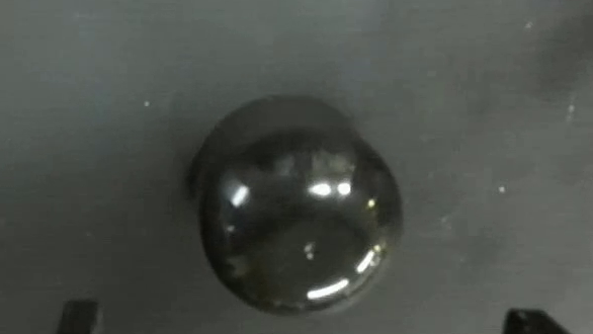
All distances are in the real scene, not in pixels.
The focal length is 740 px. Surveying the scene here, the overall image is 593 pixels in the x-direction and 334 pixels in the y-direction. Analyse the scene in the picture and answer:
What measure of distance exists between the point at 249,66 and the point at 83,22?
48 millimetres

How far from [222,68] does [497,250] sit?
0.106 metres

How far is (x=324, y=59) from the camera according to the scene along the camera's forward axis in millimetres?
219

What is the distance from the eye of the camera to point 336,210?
174mm

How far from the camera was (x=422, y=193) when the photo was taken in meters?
0.237

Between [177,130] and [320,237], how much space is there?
6.5cm

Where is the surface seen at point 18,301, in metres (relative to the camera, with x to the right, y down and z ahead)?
(-0.089, 0.043, 0.225)

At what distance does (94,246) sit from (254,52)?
7.6 centimetres

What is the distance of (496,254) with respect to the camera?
0.815ft

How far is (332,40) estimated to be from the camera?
0.714 feet

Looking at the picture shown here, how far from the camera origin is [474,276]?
0.250m

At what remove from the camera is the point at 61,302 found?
0.228 metres

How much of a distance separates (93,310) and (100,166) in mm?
85

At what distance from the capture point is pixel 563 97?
0.235 metres

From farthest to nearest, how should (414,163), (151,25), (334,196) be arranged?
(414,163) > (151,25) > (334,196)

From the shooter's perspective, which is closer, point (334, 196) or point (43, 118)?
point (334, 196)

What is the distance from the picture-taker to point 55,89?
207 mm

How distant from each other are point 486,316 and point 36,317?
0.148 meters

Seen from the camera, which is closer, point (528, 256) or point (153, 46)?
point (153, 46)

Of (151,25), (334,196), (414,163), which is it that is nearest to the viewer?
(334,196)

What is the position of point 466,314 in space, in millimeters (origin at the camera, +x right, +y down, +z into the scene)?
(55, 49, 254)

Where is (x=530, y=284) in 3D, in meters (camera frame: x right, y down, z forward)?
(0.074, 0.039, 0.254)

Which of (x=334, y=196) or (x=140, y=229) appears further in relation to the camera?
(x=140, y=229)
